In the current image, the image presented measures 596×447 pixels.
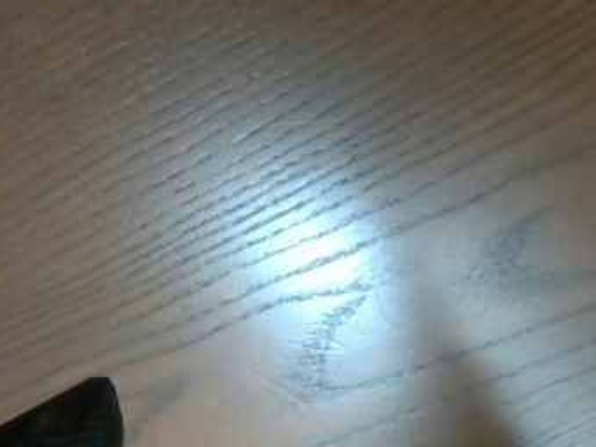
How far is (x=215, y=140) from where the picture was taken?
19.7 cm

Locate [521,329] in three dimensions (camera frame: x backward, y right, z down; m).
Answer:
(-0.231, 0.096, 0.046)

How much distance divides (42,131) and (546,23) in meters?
0.167

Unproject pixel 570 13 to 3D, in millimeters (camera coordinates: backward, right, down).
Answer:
(-172, 89, -69)

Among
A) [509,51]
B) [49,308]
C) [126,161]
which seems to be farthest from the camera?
[49,308]

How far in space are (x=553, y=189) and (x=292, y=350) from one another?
12.2cm

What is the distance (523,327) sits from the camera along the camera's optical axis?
231mm

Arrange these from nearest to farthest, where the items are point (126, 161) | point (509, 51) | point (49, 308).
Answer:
point (509, 51) → point (126, 161) → point (49, 308)

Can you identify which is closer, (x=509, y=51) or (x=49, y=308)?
(x=509, y=51)

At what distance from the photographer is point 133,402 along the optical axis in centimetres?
25.1

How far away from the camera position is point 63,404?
0.090m

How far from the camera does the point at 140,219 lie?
8.32 inches

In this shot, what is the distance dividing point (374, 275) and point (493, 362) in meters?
0.072

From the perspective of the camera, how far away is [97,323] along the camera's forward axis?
9.16 inches

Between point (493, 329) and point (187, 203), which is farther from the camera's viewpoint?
point (493, 329)

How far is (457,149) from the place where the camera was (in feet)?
0.641

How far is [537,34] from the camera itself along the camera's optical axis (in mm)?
176

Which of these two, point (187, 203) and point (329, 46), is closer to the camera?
point (329, 46)

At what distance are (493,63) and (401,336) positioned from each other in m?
0.116

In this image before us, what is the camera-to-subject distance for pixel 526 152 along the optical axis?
195mm

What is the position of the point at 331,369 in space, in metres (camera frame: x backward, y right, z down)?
(-0.242, 0.015, 0.062)

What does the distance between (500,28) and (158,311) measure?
162 mm

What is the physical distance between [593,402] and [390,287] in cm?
12.3
